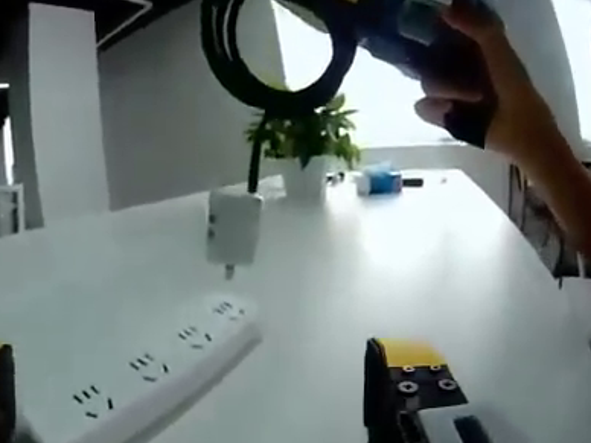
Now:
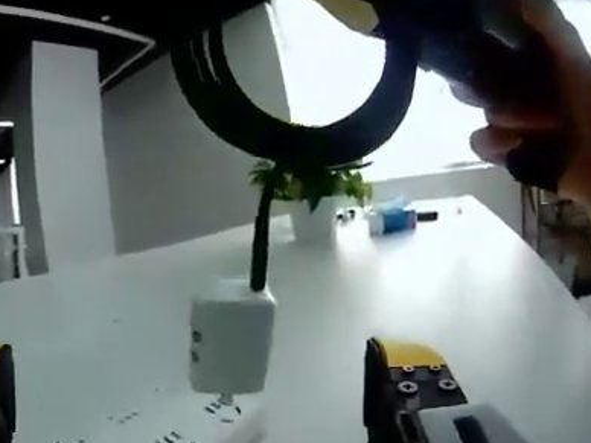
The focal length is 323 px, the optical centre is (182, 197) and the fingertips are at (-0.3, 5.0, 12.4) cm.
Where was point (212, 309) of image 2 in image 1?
[221, 198]
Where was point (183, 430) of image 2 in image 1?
[197, 325]
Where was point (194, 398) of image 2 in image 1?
[204, 299]
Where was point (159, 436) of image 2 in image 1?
[179, 329]
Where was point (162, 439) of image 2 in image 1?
[182, 331]
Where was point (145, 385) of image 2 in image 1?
[146, 316]
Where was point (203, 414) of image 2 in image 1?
[213, 314]
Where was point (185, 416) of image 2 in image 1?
[198, 316]
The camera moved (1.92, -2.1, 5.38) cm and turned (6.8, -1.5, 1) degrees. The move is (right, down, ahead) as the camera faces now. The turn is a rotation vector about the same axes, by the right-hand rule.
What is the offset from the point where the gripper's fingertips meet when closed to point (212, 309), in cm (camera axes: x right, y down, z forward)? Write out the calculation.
Match in image 1: (221, 198)
Lens distortion: too large to triangulate
Estimated depth ≈ 11.4 cm
Right of the camera ≈ 1.1 cm
Down from the camera ≈ 4.1 cm
Offset = (right, down, depth) − fingertips = (1.1, 4.1, 11.4) − (-0.3, 5.0, 12.4) = (1.4, -0.9, -1.0) cm
Between the fingers? yes
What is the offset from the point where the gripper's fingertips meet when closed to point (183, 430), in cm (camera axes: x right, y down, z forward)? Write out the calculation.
Match in image 1: (197, 325)
Lens distortion: too large to triangulate
Estimated depth ≈ 16.2 cm
Right of the camera ≈ 0.1 cm
Down from the camera ≈ 14.3 cm
Offset = (right, down, depth) − fingertips = (0.1, 14.3, 16.2) − (-0.3, 5.0, 12.4) = (0.4, 9.3, 3.8) cm
Between the fingers? no
